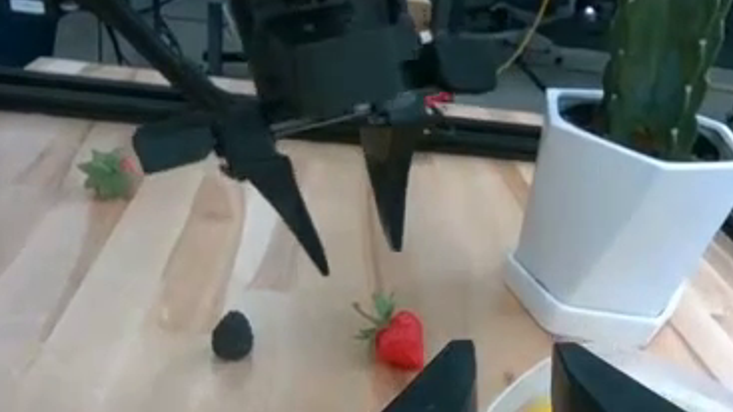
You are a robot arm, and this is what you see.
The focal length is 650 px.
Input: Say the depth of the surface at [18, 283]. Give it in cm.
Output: It's roughly 42.8 cm from the lens.
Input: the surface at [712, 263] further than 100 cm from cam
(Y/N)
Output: N
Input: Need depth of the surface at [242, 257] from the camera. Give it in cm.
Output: 47.8 cm, roughly.
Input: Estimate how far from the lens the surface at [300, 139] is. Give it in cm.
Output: I'd say 69.3 cm.
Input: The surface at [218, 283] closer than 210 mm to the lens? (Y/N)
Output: N
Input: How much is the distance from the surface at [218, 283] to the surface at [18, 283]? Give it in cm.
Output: Around 11.4 cm, point to point.
